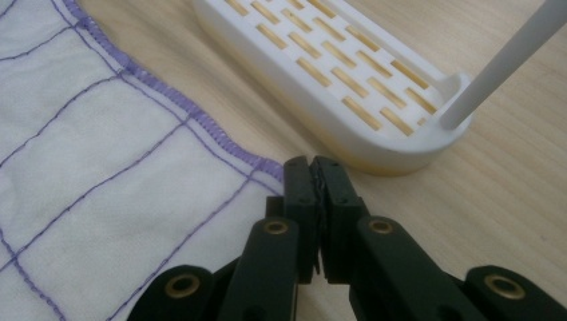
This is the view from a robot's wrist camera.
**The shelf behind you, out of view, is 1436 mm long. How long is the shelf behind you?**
1436 mm

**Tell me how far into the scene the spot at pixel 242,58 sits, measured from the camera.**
6.0 in

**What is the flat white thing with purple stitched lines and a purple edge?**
It is a piece of cloth.

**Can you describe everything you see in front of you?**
A white cloth with purple stitching lies on the left of a light wood-look surface. Near the top is a white plastic object with rows of slots and a pale post rising at one end. My black gripper fingers, with brass-coloured rings, reach in from the bottom.

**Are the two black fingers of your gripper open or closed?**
Closed, or nearly so

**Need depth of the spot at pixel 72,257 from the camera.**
4.6 in

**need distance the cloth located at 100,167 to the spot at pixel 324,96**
4.2 in

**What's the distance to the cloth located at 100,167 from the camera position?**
5.3 in

